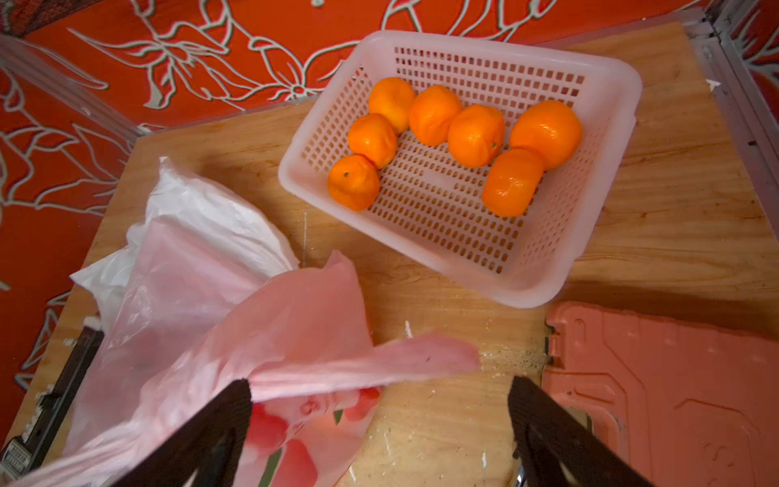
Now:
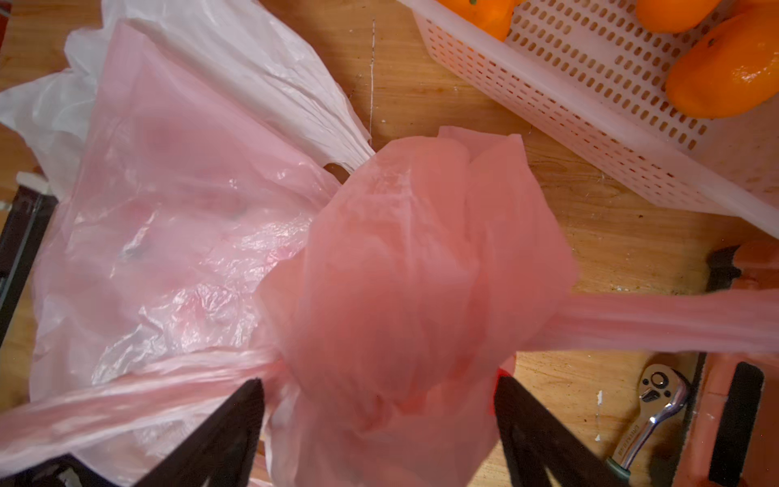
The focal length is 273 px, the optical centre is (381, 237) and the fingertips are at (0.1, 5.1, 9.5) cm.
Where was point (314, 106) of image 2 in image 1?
[260, 249]
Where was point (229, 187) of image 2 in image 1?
[202, 311]
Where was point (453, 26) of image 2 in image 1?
[326, 206]
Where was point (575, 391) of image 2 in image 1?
[462, 455]
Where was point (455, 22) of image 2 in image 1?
[327, 203]
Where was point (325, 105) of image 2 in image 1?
[267, 247]
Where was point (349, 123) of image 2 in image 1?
[282, 256]
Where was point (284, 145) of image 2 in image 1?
[238, 278]
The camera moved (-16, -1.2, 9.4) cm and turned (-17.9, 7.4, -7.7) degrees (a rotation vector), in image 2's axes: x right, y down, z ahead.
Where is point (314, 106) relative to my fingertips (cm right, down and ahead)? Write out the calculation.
Match in image 1: (260, 249)
Lens distortion: small
Without the rotation = (260, 249) rotated by (17.9, -7.4, 7.7) degrees = (213, 138)
Disparity in x = 213 − 314 = -101 px
Pixels from centre = 213 − 381 = -168 px
Depth = (focal length × move right − pixels from centre × move ahead) ÷ disparity = (273 × (-16) − (-168) × 9.4) ÷ (-101) = (-4368 − (-1579.2)) ÷ (-101) = -2788.8 ÷ (-101) = 27.6 cm
Right of the camera ≈ -6.8 cm
Down from the camera ≈ -12.4 cm
Offset = (right, down, depth) − fingertips = (-6.8, -12.4, 27.6) − (0.1, 5.1, 9.5) = (-6.9, -17.5, 18.1) cm
If I closed now, would that point be between the fingertips? no
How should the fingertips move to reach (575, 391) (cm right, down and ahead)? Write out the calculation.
Match in image 1: (462, 455)
Lens distortion: small
Without the rotation = (462, 455) rotated by (17.9, -7.4, 7.7) degrees = (396, 342)
Disparity in x = 396 − 575 = -179 px
Pixels from centre = 396 − 381 = 15 px
Depth = (focal length × move right − pixels from centre × move ahead) ÷ disparity = (273 × (-16) − 15 × 9.4) ÷ (-179) = (-4368 − 141) ÷ (-179) = -4509 ÷ (-179) = 25.2 cm
Right of the camera ≈ 18.0 cm
Down from the camera ≈ 13.3 cm
Offset = (right, down, depth) − fingertips = (18.0, 13.3, 25.2) − (0.1, 5.1, 9.5) = (17.9, 8.2, 15.7) cm
If I closed now, would that point be between the fingertips? no
